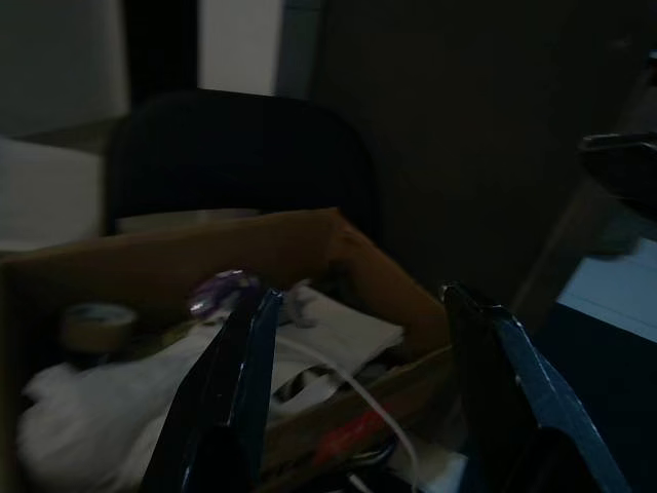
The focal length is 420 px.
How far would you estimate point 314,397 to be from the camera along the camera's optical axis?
0.41 m

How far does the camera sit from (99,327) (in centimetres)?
47.4

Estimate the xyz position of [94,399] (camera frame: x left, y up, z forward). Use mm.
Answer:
(186, -120, 324)

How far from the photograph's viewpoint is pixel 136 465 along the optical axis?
32.5cm

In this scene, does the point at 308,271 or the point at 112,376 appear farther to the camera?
the point at 308,271

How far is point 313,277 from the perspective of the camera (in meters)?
0.72

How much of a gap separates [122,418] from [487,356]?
1.100ft

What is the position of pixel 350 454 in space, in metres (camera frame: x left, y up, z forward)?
(-0.026, -0.271, 0.538)

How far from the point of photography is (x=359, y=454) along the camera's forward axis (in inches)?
22.24

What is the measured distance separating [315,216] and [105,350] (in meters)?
0.34

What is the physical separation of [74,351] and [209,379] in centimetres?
48.6

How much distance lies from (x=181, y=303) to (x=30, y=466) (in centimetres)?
30.0

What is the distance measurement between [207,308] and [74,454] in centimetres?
26.7

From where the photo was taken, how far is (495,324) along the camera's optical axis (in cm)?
8.3

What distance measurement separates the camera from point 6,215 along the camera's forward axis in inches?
32.66

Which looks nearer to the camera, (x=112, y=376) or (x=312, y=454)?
(x=112, y=376)

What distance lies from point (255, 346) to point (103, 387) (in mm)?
317

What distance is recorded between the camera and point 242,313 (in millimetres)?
91

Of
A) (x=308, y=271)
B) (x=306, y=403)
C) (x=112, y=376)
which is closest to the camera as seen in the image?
(x=112, y=376)

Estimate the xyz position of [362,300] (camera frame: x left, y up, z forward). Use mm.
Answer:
(-52, -87, 668)

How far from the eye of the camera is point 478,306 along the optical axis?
0.296 feet

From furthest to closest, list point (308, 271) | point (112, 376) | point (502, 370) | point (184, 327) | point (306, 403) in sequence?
point (308, 271)
point (184, 327)
point (306, 403)
point (112, 376)
point (502, 370)

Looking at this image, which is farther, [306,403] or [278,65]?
[278,65]
